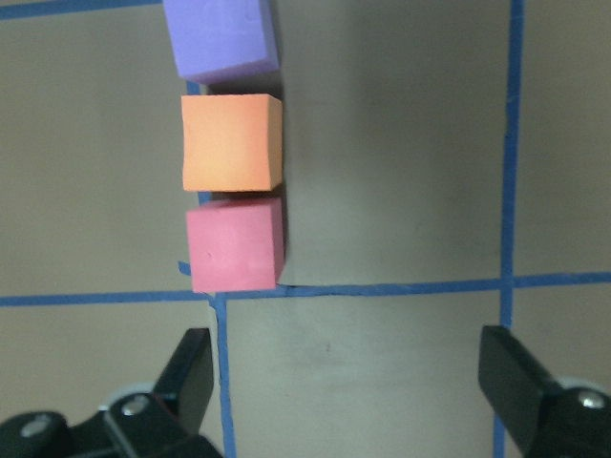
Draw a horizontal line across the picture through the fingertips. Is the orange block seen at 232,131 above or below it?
above
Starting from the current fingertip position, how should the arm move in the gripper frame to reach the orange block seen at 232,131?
6.7 cm left, 7.2 cm up, 14.4 cm forward
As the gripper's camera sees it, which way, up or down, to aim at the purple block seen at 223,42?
up
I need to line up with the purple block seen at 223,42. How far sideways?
7.0 cm left
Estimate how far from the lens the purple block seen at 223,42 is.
27.4 cm
